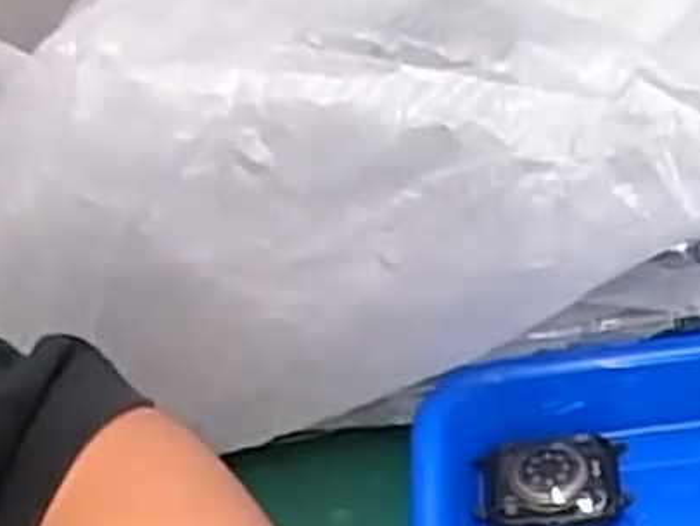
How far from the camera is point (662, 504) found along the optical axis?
402mm

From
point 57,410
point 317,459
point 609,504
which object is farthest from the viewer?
point 317,459

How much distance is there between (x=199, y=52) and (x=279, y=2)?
3.1 cm

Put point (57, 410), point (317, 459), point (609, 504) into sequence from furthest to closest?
point (317, 459)
point (609, 504)
point (57, 410)

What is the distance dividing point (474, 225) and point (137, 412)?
0.366 ft

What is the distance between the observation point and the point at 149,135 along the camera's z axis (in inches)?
14.02

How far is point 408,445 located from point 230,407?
0.060 meters

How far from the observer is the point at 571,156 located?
0.338m

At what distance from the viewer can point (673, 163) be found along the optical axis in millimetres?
332

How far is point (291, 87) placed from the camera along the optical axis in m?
0.354

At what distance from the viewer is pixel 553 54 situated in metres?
0.346

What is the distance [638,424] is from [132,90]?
195mm

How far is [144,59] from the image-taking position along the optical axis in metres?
0.363

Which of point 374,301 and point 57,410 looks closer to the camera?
point 57,410

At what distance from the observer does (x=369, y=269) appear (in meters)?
0.360

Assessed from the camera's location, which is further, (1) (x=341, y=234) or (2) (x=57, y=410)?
(1) (x=341, y=234)

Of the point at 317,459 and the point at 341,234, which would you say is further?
the point at 317,459

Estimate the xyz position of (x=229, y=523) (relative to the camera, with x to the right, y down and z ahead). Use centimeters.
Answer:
(-3.0, 6.5, 29.3)

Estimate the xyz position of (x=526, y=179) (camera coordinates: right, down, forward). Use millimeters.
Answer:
(53, -25, 343)

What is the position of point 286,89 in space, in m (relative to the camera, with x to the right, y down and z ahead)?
(-0.019, -0.052, 0.354)

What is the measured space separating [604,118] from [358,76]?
2.95 inches

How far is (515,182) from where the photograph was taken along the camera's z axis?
0.344 m

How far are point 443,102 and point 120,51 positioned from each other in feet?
0.327
